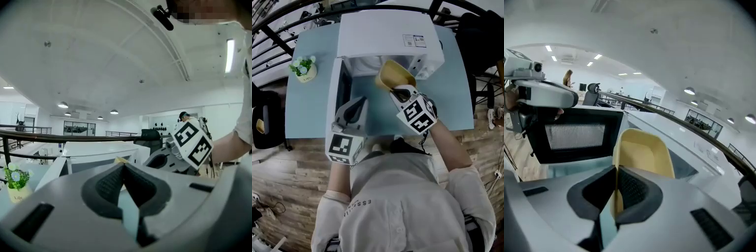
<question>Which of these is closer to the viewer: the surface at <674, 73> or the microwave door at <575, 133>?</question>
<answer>the microwave door at <575, 133></answer>
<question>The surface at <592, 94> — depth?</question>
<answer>roughly 41.3 inches</answer>
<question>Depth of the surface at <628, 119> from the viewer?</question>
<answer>roughly 11.4 inches</answer>
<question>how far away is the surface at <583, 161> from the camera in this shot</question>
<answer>roughly 11.3 inches</answer>
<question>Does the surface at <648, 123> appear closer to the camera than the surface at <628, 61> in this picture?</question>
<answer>yes</answer>
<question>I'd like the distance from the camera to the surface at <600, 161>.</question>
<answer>roughly 13.1 inches</answer>
